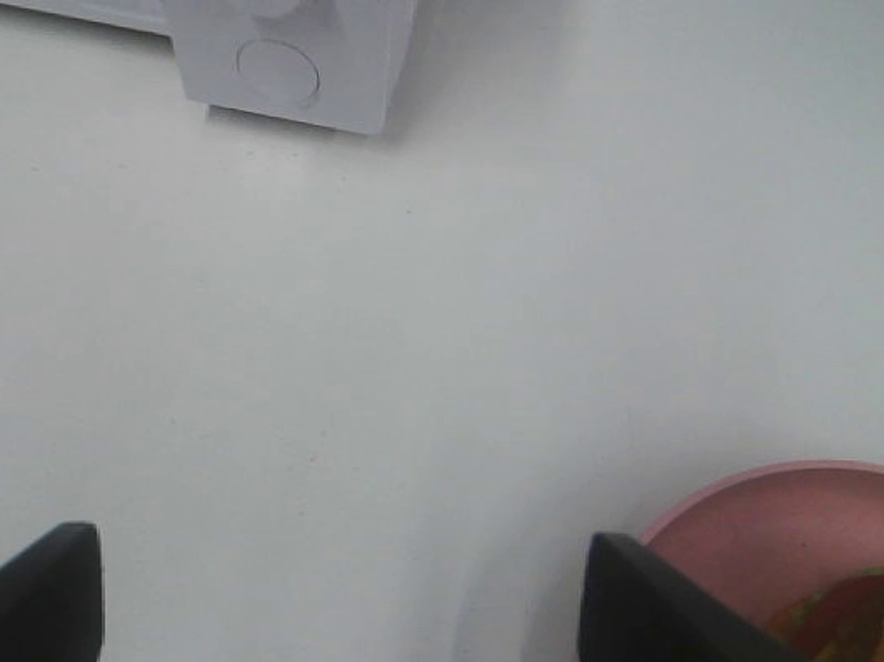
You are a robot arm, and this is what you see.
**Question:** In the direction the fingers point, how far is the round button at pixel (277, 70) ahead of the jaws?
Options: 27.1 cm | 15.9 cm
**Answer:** 27.1 cm

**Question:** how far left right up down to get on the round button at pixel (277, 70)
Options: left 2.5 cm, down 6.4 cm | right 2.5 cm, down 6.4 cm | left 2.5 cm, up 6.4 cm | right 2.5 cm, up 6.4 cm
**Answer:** left 2.5 cm, up 6.4 cm

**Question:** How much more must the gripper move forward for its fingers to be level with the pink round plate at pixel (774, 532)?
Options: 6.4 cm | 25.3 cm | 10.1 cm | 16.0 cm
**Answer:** 16.0 cm

